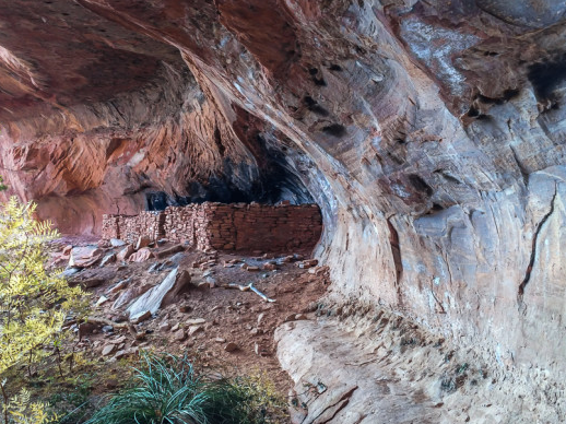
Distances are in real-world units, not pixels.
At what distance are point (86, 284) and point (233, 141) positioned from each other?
3.81 metres

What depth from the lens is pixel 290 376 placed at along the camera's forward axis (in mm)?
3897

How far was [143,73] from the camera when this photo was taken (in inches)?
384

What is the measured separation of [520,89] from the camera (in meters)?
2.05

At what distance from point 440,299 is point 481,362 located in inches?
26.0

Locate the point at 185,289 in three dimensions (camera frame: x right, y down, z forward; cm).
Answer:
(-139, 109, 592)

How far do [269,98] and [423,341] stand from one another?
2.61 metres

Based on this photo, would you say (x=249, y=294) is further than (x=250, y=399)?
Yes

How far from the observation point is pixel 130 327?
5008 millimetres

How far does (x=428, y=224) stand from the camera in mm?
3310

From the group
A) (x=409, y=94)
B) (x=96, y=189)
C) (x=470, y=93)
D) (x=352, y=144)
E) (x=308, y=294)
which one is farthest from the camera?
(x=96, y=189)

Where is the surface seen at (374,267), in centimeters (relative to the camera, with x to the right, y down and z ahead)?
(100, 60, 459)

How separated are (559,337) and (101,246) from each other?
930 centimetres

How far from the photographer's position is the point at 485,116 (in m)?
2.28

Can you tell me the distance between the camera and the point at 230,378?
10.6 feet

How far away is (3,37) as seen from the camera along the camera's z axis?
25.3ft

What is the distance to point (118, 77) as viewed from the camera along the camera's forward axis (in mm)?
9836

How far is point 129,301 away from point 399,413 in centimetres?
449

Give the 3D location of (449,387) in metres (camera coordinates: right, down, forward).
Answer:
(1.08, 1.14, 2.71)

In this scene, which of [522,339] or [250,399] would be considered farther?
[250,399]

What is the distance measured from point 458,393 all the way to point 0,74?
11837mm

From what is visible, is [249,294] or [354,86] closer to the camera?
[354,86]

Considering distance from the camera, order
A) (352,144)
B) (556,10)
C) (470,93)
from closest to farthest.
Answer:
1. (556,10)
2. (470,93)
3. (352,144)
